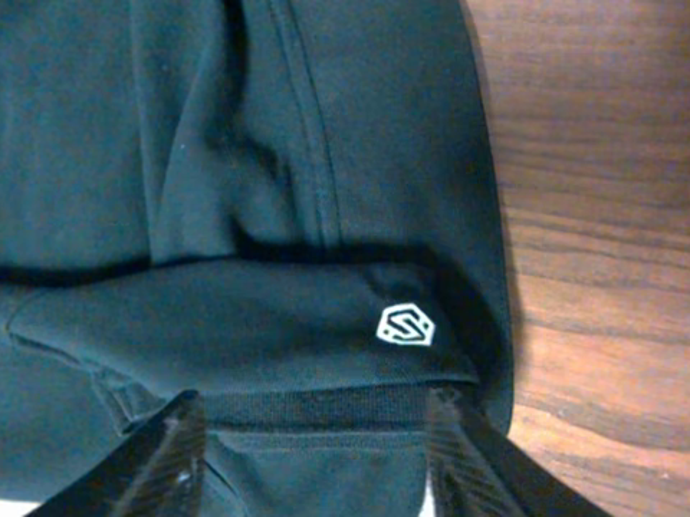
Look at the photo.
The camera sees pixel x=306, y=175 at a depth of 18.2 cm.
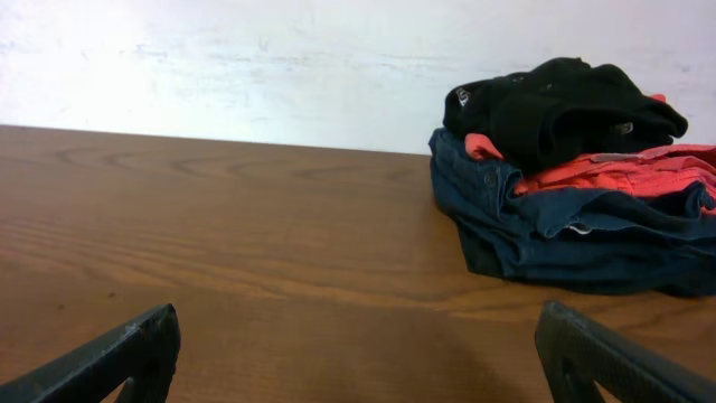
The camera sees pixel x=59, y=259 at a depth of 35.9 cm.
